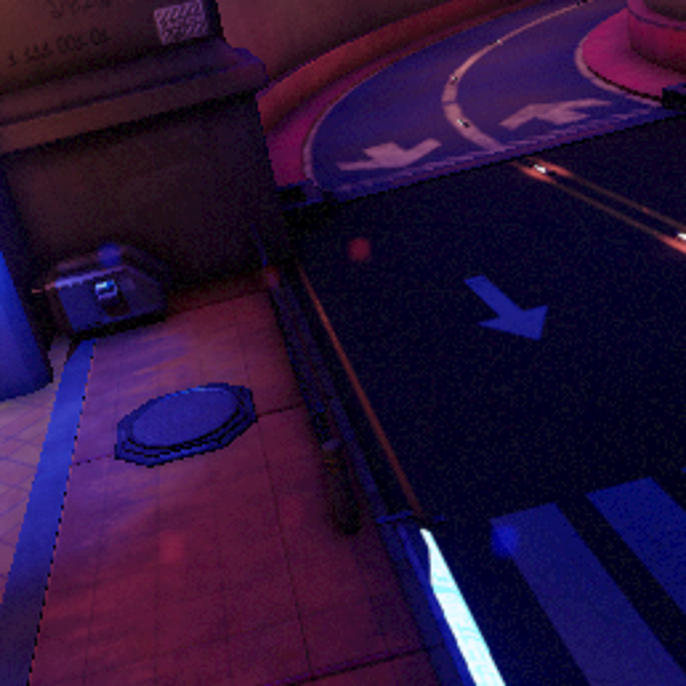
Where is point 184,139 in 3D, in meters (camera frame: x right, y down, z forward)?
(-3.13, -3.89, 16.44)

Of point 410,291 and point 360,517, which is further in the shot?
point 410,291

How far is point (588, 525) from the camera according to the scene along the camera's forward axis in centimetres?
877

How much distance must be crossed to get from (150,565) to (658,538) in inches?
206

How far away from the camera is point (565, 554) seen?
8.43m

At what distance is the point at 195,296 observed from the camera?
16885mm

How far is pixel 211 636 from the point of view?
7.93m

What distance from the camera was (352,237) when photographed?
18.9 meters

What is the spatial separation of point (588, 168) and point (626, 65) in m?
11.3

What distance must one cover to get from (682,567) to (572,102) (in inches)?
829

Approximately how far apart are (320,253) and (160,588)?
35.1 feet

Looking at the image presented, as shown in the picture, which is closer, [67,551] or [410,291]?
[67,551]

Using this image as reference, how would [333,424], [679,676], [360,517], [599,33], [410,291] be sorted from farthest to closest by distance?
[599,33] > [410,291] > [333,424] > [360,517] > [679,676]

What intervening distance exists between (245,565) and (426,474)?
250 cm

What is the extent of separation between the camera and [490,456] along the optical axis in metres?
10.2

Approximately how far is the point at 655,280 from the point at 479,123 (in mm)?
14006

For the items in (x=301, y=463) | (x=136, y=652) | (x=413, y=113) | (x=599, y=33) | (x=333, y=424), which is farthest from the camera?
(x=599, y=33)

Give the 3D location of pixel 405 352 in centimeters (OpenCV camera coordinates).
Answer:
(90, 18, 1320)

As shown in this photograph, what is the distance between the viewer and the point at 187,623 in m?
8.17

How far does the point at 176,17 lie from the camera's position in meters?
16.0

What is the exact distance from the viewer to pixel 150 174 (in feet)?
54.3

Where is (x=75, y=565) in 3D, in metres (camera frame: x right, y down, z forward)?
(-3.07, 2.55, 9.37)

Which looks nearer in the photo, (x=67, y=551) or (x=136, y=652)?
(x=136, y=652)
